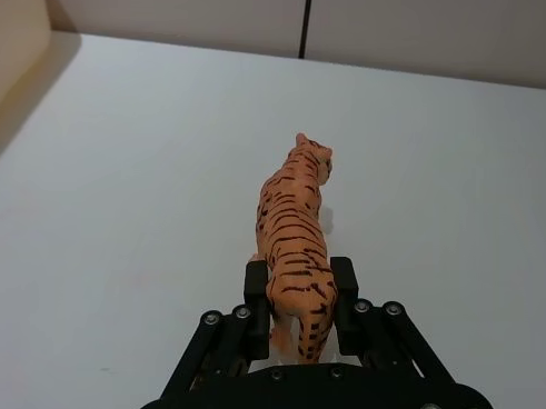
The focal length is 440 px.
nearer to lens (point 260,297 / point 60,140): point 260,297
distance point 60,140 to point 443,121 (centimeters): 26.0
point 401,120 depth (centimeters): 31.4
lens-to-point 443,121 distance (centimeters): 31.6
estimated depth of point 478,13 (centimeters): 33.5
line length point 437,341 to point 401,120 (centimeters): 16.7
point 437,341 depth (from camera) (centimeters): 20.5
